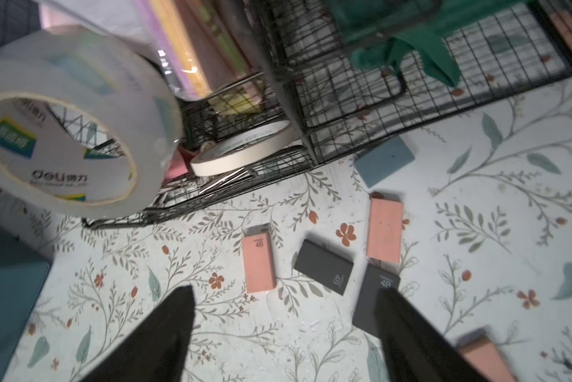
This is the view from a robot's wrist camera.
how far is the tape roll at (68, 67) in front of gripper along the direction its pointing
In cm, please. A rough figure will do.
7 centimetres or so.

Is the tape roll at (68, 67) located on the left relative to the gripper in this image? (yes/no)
yes

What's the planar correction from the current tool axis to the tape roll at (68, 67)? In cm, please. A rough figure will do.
The in-plane displacement from the gripper axis to the tape roll at (68, 67) amounts to 12 centimetres left and 7 centimetres up.

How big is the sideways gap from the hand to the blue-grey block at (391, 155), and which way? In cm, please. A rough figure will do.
9 centimetres right to line up with the blue-grey block at (391, 155).

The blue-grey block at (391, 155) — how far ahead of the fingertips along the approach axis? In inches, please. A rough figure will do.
Approximately 5 inches.

